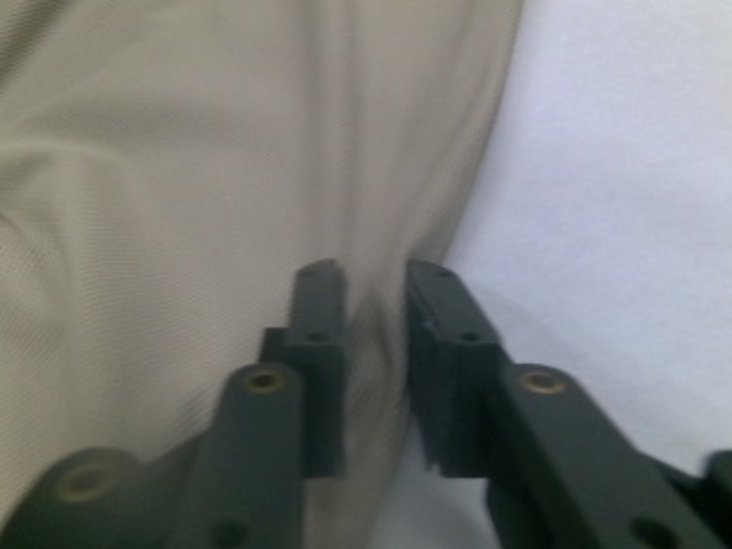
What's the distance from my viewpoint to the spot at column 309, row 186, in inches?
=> Its depth is about 4.6 inches.
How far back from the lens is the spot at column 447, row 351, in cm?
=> About 7.3 centimetres.
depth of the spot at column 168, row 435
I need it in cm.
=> Roughly 8.6 centimetres.
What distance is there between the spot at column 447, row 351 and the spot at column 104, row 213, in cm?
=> Around 8.6 centimetres, point to point.
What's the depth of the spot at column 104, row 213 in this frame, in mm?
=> I'd say 111 millimetres.
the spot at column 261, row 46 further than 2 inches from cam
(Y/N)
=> Y.
